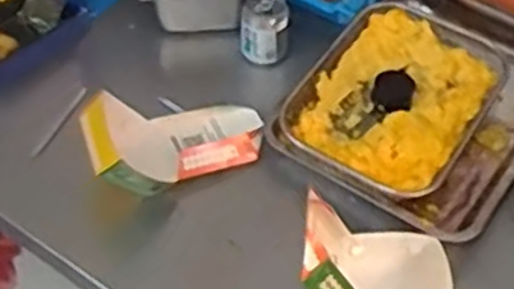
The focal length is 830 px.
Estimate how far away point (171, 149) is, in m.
0.98
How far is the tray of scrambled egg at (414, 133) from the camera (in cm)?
107.0
